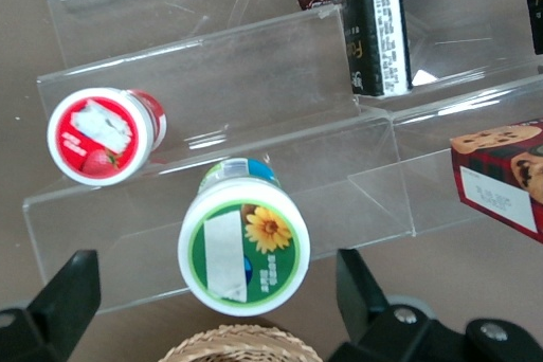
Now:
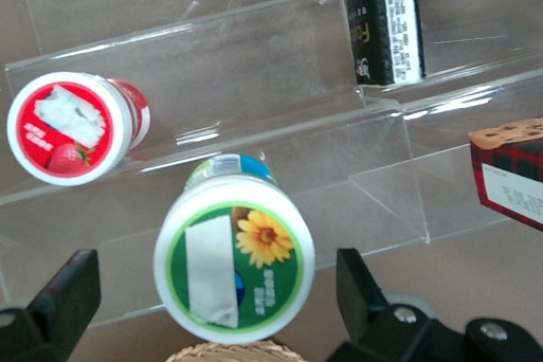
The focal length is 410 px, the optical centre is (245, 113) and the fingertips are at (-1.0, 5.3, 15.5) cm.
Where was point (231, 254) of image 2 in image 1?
[241, 242]
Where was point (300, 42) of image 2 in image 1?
[301, 56]
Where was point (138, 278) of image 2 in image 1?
[159, 267]
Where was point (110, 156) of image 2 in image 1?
[136, 160]
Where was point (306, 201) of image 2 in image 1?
[305, 199]
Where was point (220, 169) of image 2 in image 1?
[230, 172]
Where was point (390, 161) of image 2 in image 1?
[380, 164]
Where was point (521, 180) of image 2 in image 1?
[490, 181]
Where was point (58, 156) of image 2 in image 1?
[91, 160]
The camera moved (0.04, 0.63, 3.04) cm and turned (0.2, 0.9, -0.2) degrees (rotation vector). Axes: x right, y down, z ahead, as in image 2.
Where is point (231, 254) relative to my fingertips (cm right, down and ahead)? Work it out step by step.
In image 1: (241, 242)
Lens distortion: small
Corrected for the turn = (241, 242) rotated by (-0.2, -0.9, 0.2) degrees = (234, 244)
Shift in y = 244 − 254 = -10 px
Pixels from centre = 244 − 113 = 131 px
Depth = (focal length × move down − pixels from centre × move ahead) ÷ shift = (410 × 0.63 − 131 × 3.04) ÷ (-10) = (258.3 − 398.24) ÷ (-10) = -139.94 ÷ (-10) = 14.0 cm
Right of the camera = (x − centre x) × depth ÷ focal length = (231 − 245) × 14.0 ÷ 410 = -0.5 cm
Down from the camera = (y − centre y) × depth ÷ focal length = (254 − 113) × 14.0 ÷ 410 = 4.8 cm
From the fingertips = (right, down, depth) − fingertips = (-0.5, 4.8, 14.0) − (-1.0, 5.3, 15.5) = (0.5, -0.5, -1.5) cm
Between the fingers? yes
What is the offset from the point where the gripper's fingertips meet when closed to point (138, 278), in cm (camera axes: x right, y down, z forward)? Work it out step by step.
In image 1: (159, 267)
Lens distortion: small
Corrected for the turn = (159, 267) rotated by (-0.2, -0.9, 0.2) degrees = (152, 269)
Shift in x = 152 − 138 = 14 px
Pixels from centre = 152 − 245 = -93 px
Depth = (focal length × move right − pixels from centre × move ahead) ÷ shift = (410 × 0.04 − (-93) × 3.04) ÷ 14 = (16.4 − (-282.72)) ÷ 14 = 299.12 ÷ 14 = 21.4 cm
Right of the camera = (x − centre x) × depth ÷ focal length = (138 − 245) × 21.4 ÷ 410 = -5.6 cm
Down from the camera = (y − centre y) × depth ÷ focal length = (278 − 113) × 21.4 ÷ 410 = 8.6 cm
From the fingertips = (right, down, depth) − fingertips = (-5.6, 8.6, 21.4) − (-1.0, 5.3, 15.5) = (-4.6, 3.3, 5.9) cm
Between the fingers? no
